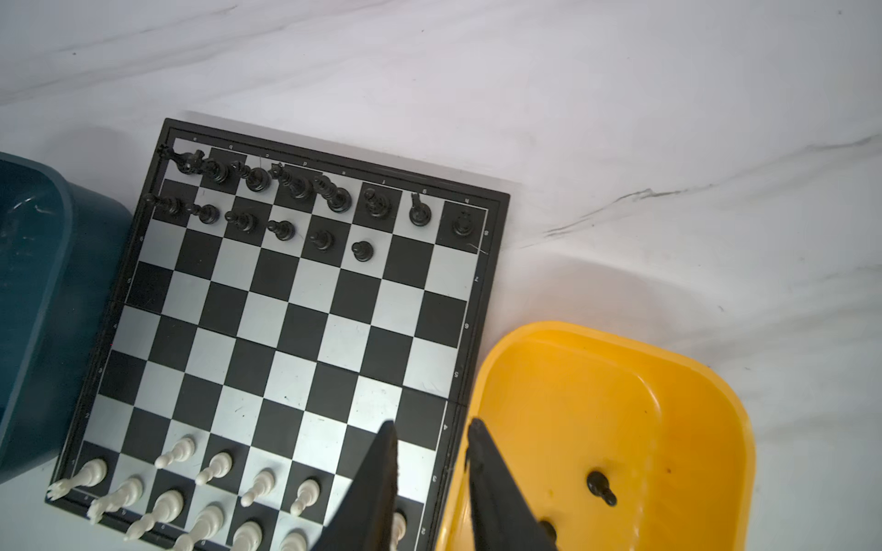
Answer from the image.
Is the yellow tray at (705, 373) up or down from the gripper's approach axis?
Shift down.

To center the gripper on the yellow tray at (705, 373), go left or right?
I'd say right.

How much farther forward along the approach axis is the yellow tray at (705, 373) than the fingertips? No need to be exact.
About 72 mm along the axis.

